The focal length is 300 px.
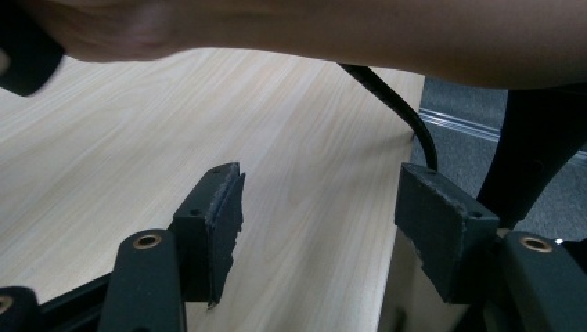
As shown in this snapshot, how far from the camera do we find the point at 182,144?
0.769 ft

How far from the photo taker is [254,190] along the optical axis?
0.210 m

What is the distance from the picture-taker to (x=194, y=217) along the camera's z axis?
0.227 feet

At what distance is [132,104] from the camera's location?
0.263 m

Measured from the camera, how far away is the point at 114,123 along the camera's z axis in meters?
0.245

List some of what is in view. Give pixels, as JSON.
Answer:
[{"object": "forearm", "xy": [360, 35]}]

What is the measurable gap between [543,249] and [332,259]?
0.126 meters

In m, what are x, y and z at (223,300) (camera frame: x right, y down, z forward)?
(-0.038, 0.072, 0.161)

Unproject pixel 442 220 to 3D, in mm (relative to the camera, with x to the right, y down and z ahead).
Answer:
(40, 15, 81)

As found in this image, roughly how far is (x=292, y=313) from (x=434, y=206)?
107mm

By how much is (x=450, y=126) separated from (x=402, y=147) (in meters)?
1.156

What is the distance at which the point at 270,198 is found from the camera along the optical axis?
8.12 inches

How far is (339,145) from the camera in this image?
0.801 ft

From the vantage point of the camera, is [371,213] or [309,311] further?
[371,213]

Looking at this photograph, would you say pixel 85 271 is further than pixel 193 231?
Yes

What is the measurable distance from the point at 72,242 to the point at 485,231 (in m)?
0.208

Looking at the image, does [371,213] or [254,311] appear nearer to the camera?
[254,311]

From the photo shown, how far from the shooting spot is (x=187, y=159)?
0.738 ft
